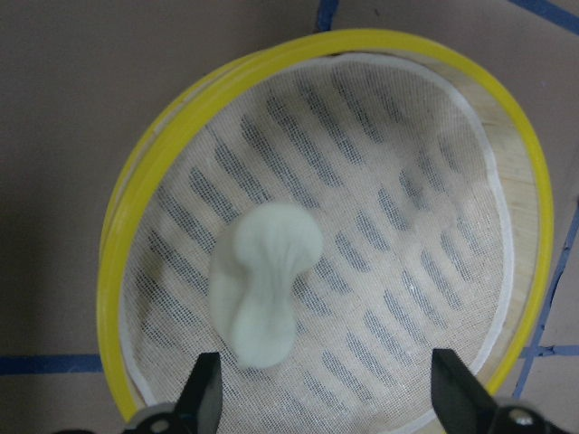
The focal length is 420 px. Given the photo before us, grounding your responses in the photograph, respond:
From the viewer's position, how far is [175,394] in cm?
21.2

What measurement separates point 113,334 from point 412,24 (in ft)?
0.698

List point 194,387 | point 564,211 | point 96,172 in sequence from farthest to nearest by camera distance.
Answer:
point 564,211 > point 96,172 > point 194,387

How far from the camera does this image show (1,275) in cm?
19.1

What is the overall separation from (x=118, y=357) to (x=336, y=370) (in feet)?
0.434

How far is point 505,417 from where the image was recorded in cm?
10.9

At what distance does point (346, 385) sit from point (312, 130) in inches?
6.09

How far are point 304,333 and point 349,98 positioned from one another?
0.134 m

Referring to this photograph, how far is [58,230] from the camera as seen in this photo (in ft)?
0.639

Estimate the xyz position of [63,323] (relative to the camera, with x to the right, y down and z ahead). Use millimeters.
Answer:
(-115, 52, 208)

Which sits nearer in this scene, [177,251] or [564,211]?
[177,251]

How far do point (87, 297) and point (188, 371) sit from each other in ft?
0.206

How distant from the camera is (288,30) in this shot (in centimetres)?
20.7

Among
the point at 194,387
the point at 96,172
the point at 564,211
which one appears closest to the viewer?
the point at 194,387

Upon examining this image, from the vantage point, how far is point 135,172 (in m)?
0.160

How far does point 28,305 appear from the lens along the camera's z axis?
0.654 feet

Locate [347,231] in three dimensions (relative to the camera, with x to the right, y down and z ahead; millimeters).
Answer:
(29, 8, 239)

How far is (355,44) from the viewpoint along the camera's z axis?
0.170 metres

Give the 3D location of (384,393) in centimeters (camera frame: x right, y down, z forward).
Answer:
(5.5, 11.1, 26.5)

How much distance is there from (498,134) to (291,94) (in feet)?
0.377

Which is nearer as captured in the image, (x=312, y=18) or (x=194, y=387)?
(x=194, y=387)

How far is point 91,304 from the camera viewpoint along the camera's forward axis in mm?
210

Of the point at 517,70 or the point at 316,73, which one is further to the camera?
the point at 517,70
